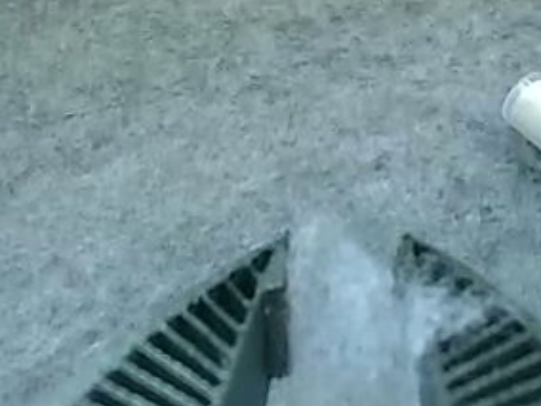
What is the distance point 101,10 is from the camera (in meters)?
0.320

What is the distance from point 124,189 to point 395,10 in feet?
0.378

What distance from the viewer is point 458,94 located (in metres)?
0.272

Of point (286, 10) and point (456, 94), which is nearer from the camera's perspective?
point (456, 94)

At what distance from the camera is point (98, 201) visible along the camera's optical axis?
10.34 inches

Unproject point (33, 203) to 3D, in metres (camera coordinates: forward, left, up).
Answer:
(0.266, 0.071, 0.000)

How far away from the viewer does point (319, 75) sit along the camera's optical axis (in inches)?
11.21

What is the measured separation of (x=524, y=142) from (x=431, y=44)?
2.04 inches

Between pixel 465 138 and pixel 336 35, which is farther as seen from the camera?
pixel 336 35

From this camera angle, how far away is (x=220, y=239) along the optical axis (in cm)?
24.9

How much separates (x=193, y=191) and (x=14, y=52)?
99 millimetres

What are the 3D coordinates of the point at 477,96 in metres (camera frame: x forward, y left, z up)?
(0.271, -0.066, 0.034)

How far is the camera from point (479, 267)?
23.2 centimetres

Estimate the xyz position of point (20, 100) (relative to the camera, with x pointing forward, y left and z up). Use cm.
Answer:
(29.5, 8.5, 3.5)

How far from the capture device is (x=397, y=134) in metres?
0.265

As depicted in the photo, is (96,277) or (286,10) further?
(286,10)

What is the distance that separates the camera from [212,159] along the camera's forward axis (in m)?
0.268

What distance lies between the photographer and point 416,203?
9.77 inches

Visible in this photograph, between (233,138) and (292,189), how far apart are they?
2.9cm

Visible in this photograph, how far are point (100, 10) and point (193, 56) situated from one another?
0.155 ft
